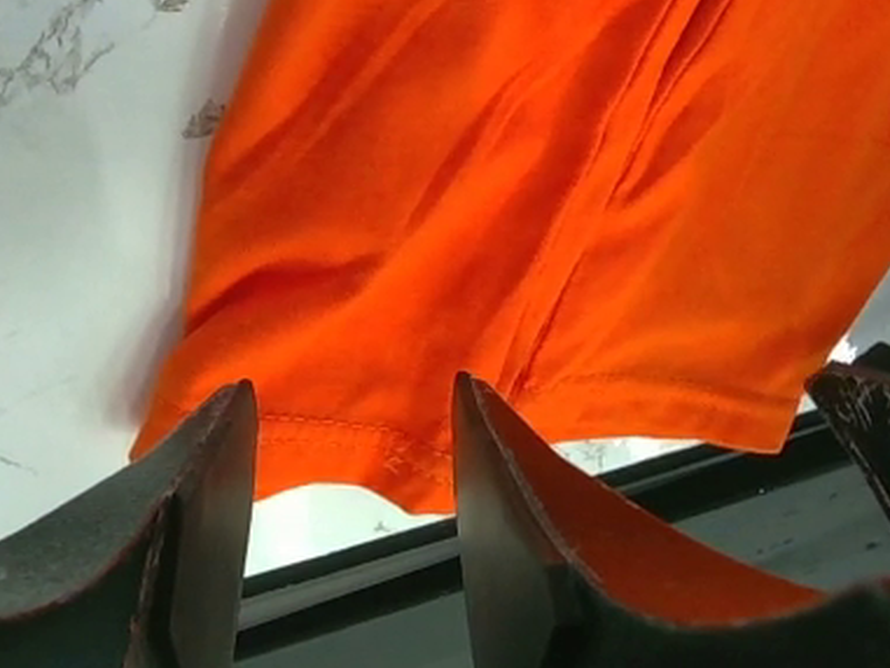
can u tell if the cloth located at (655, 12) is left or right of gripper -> The cloth located at (655, 12)? right.
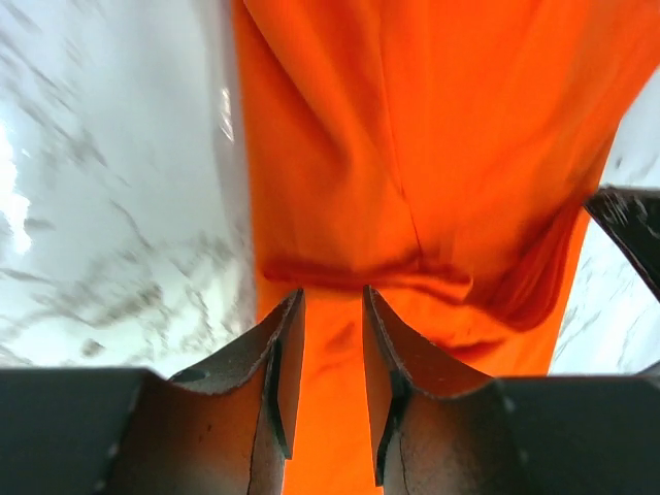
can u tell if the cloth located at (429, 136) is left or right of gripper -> The cloth located at (429, 136)? right.
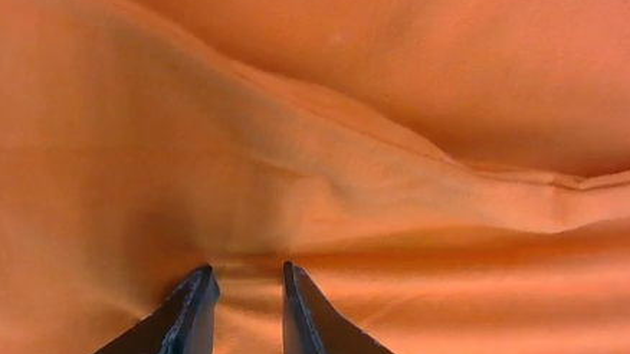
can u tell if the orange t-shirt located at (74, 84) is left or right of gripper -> The orange t-shirt located at (74, 84)? left.
